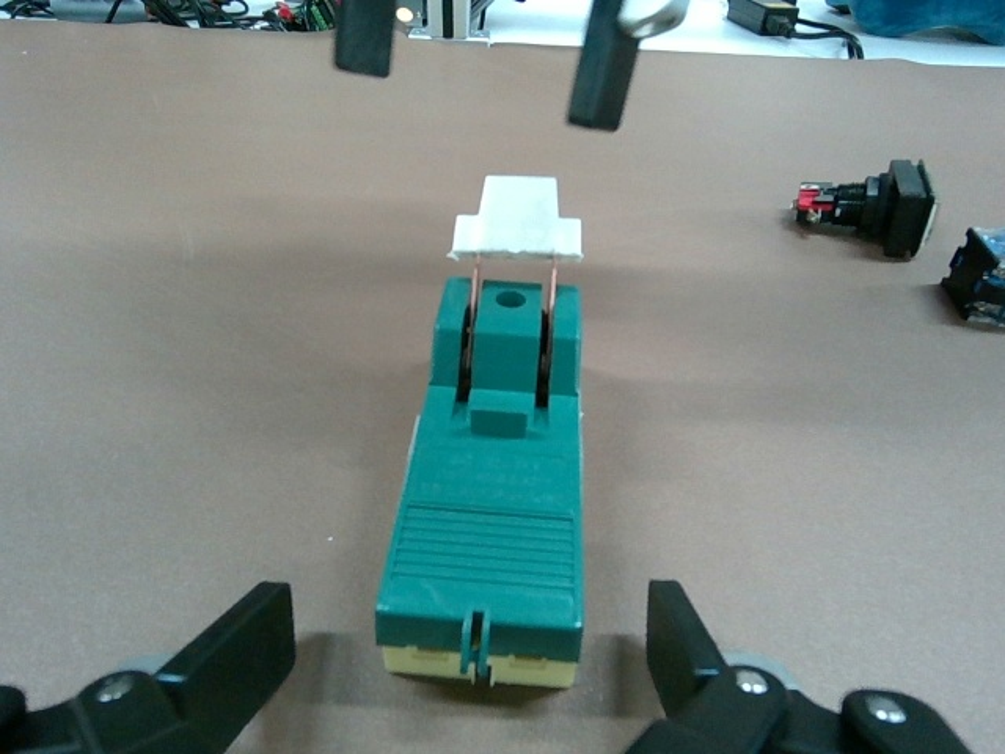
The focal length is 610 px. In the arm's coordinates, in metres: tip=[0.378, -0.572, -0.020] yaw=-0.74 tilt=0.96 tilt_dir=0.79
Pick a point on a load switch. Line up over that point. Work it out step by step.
Load switch: at (490, 511)
Where the gripper would land: (469, 613)
Error right in the picture ≈ 0.005 m
Error up in the picture ≈ 0.003 m
Picture right, in the arm's axes = (cos(yaw), sin(yaw)) = (cos(-0.74), sin(-0.74)) = (0.738, -0.674)
Picture up, in the arm's axes = (-sin(yaw), cos(yaw)) = (0.674, 0.738)
Move = error right · picture right + error up · picture up = 0.005 · (0.738, -0.674) + 0.003 · (0.674, 0.738) = (0.006, -0.001) m
Goal = tip + move = (0.378, -0.572) + (0.006, -0.001) = (0.384, -0.573) m
Length of the move = √(0.006² + (-0.001)²) = 0.006 m
Lined up already (within 0.02 m)? 0.006 < 0.02, so yes
